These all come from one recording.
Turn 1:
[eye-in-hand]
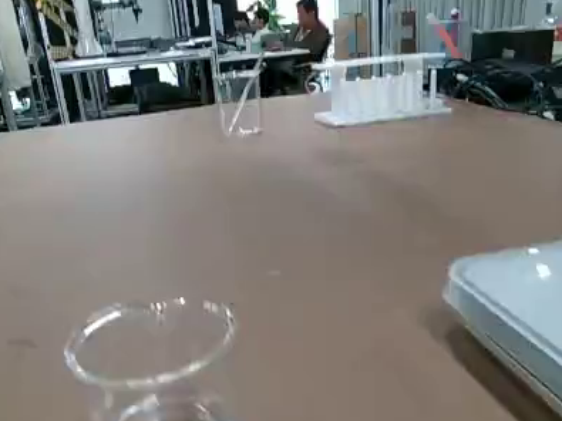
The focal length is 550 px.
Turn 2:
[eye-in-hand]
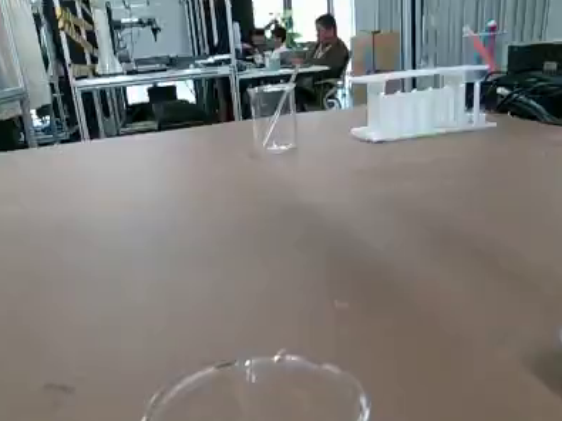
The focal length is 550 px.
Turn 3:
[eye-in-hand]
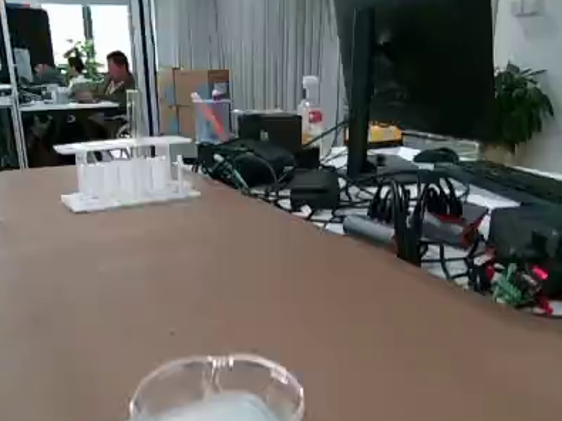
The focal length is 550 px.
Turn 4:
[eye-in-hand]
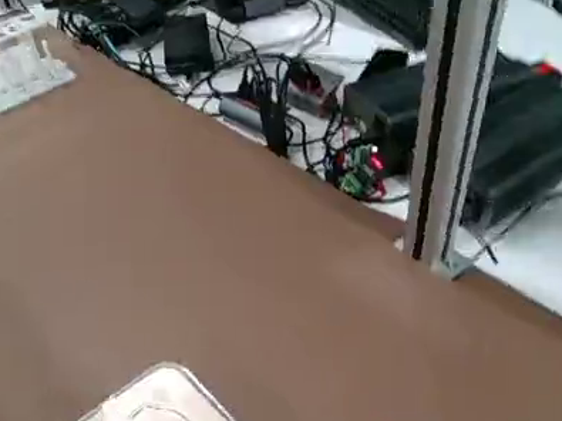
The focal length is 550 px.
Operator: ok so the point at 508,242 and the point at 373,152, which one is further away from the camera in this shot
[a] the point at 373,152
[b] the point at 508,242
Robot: [a] the point at 373,152
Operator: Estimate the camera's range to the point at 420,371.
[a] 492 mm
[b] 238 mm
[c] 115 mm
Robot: [a] 492 mm
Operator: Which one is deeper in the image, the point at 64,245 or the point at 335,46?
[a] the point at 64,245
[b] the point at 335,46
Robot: [b] the point at 335,46
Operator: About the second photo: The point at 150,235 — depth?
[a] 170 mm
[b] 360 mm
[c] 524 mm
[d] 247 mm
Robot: [c] 524 mm
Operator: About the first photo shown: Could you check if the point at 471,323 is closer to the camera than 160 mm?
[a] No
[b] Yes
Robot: [a] No
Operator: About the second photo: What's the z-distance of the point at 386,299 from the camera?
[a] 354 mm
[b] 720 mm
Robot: [a] 354 mm
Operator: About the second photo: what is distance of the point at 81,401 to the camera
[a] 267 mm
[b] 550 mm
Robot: [a] 267 mm
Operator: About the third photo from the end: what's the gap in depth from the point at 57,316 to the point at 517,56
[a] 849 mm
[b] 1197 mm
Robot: [a] 849 mm
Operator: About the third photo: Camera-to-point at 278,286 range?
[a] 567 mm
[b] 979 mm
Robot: [a] 567 mm
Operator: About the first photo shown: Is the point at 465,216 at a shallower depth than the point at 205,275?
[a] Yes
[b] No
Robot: [b] No
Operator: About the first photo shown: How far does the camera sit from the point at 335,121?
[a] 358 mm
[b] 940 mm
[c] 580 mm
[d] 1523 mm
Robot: [b] 940 mm
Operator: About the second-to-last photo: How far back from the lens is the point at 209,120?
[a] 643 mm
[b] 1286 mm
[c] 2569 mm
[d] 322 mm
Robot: [b] 1286 mm
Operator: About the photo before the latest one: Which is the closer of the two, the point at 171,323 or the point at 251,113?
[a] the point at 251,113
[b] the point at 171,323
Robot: [b] the point at 171,323
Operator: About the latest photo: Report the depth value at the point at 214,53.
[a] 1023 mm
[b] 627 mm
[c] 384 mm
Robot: [a] 1023 mm
